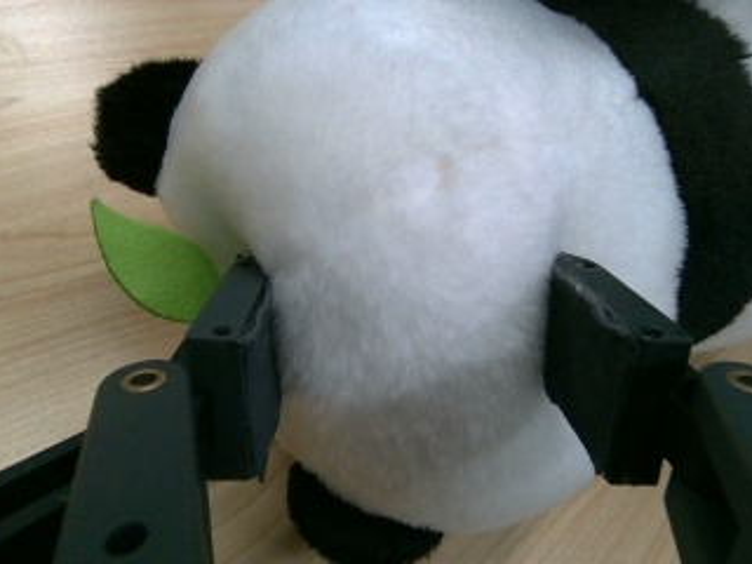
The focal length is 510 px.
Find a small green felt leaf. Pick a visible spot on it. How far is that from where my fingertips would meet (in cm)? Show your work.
Where the fingertips would meet: pixel (405, 311), depth ≈ 11.2 cm
Small green felt leaf: pixel (160, 266), depth ≈ 12.3 cm
Forward = object depth - fingertip depth = 12.3 - 11.2 = 1.1 cm
Right of the fingertips ≈ -5.8 cm
Down from the fingertips ≈ -1.0 cm
Distance = sqrt(forward^2 + right^2 + down^2) = sqrt(1.1^2 + (-5.8)^2 + (-1.0)^2) = 6.0 cm
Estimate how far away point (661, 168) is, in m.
0.107
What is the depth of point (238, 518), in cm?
13.7
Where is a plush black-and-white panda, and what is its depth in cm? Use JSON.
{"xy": [412, 144], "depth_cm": 8.3}
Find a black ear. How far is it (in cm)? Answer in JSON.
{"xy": [139, 99], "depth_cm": 11.1}
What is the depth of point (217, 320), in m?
0.075
